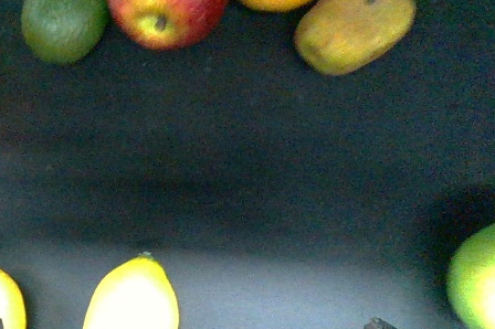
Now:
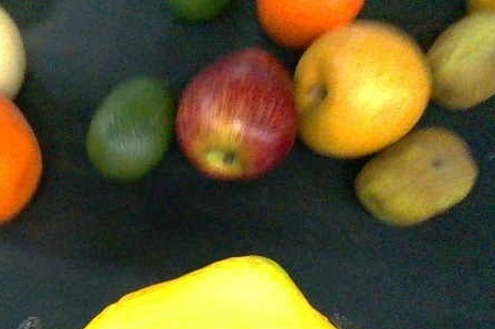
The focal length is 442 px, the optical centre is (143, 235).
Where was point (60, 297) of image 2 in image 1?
[18, 186]
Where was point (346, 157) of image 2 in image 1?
[281, 9]
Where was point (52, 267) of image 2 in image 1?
[7, 159]
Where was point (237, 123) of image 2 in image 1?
out of view
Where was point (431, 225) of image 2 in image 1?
[373, 71]
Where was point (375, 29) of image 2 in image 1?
out of view
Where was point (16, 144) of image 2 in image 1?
out of view
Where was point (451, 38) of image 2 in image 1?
out of view
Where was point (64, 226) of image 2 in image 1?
[14, 118]
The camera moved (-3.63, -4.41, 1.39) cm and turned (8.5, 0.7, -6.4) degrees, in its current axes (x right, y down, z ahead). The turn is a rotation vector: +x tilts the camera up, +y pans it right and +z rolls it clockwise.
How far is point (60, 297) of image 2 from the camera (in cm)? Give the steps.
Match in image 1: (18, 186)
Lens distortion: small
Corrected for the turn = (18, 186) rotated by (-8.5, -0.7, 6.4) degrees = (16, 238)
Shift in y = 238 - 297 = -59 px
Pixels from centre = 238 - 235 = 3 px
Depth = (focal length * move down - pixels from centre * move ahead) / shift = (442 * (-4.41) - 3 * 1.39) / (-59) = (-1949.22 - 4.17) / (-59) = -1953.39 / (-59) = 33.1 cm
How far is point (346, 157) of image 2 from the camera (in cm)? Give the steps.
Match in image 1: (281, 9)
Lens distortion: small
Corrected for the turn = (281, 9) rotated by (-8.5, -0.7, 6.4) degrees = (287, 102)
Shift in x = 287 - 346 = -59 px
Pixels from centre = 287 - 143 = 144 px
Depth = (focal length * move right - pixels from centre * move ahead) / shift = (442 * (-3.63) - 144 * 1.39) / (-59) = (-1604.46 - 200.16) / (-59) = -1804.62 / (-59) = 30.6 cm
